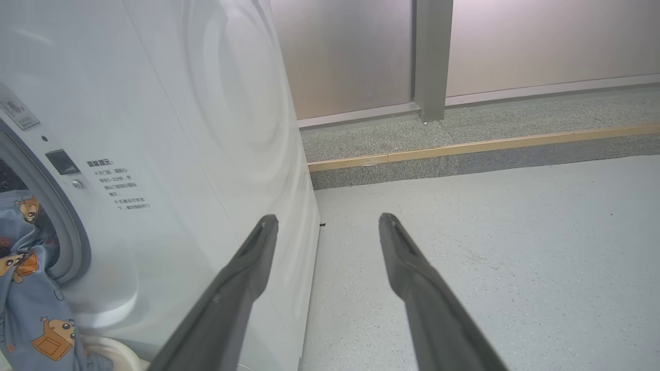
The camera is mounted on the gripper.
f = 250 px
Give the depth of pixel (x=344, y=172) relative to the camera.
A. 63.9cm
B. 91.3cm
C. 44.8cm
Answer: B
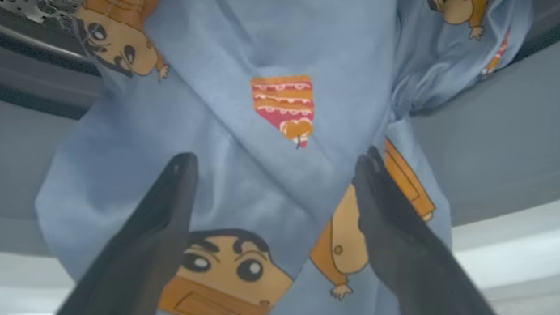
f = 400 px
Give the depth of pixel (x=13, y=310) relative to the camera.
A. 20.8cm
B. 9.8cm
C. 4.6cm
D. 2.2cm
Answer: A
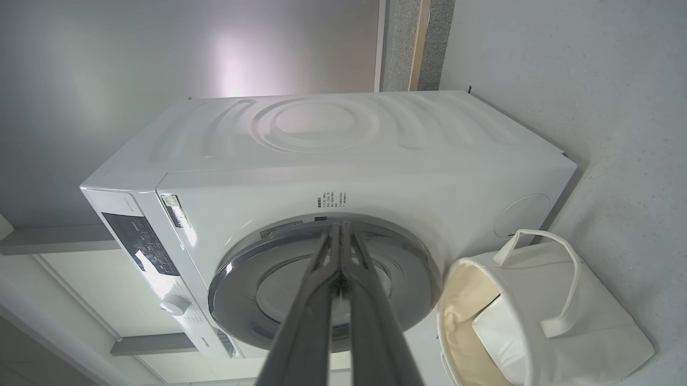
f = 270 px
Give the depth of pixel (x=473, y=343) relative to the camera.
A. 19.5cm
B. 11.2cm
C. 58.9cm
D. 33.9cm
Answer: C
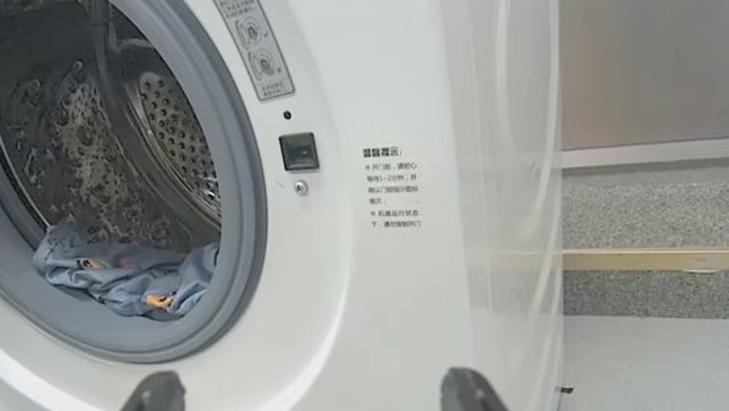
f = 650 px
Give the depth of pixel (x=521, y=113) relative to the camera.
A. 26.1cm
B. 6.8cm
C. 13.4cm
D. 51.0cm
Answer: D
